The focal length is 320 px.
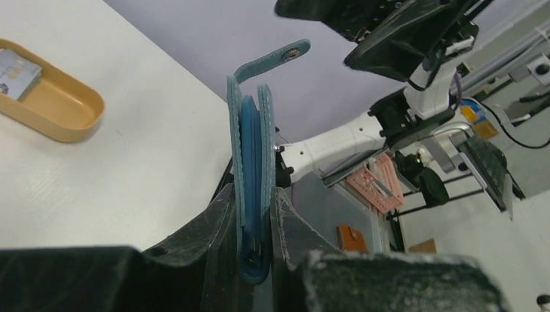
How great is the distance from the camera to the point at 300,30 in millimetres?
754

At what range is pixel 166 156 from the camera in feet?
2.04

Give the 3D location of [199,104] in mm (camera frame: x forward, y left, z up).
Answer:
(772, 183, 123)

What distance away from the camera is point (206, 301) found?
6.2 cm

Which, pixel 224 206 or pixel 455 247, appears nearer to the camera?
pixel 224 206

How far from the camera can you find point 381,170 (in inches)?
45.10

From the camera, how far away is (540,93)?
647 mm

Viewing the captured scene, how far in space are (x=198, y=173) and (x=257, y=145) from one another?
0.55 meters

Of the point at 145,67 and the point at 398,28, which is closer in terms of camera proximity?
the point at 398,28

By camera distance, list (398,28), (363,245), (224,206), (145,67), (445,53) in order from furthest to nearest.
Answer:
(363,245) → (145,67) → (445,53) → (398,28) → (224,206)

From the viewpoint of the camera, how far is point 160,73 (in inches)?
29.02

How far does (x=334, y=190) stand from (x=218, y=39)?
544mm

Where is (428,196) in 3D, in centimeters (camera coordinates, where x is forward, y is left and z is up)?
(231.0, -110.0, -28.6)

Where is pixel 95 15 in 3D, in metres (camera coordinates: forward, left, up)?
(0.695, 0.399, 0.310)

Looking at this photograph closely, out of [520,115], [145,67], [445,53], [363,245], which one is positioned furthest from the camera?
[363,245]

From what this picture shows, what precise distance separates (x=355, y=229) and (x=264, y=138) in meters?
0.84

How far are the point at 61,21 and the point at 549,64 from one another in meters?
0.99

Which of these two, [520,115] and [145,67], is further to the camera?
[145,67]

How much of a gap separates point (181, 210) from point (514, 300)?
7.552 feet

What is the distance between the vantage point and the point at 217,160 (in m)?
0.71

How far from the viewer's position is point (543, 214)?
2134mm

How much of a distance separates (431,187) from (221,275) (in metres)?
2.48

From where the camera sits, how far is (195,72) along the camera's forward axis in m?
0.85
